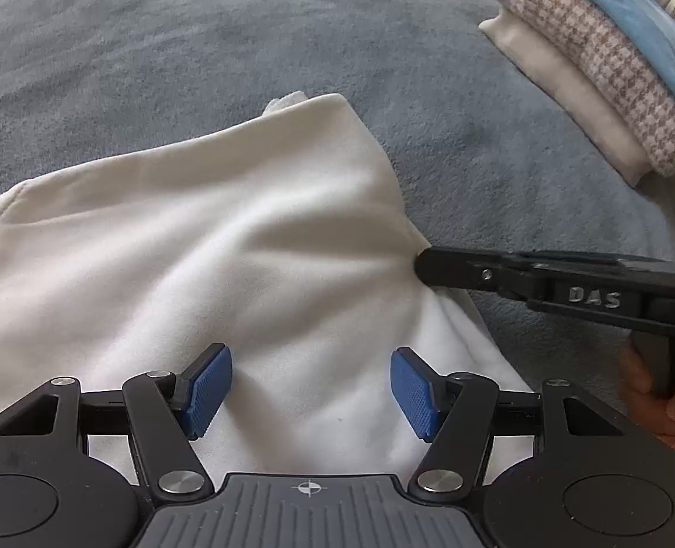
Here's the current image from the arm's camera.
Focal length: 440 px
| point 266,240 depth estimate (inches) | 7.2 |
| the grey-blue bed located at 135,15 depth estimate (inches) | 11.7 |
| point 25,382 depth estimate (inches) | 5.4 |
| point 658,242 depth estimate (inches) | 11.4 |
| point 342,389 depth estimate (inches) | 6.5 |
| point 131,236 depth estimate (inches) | 7.0 |
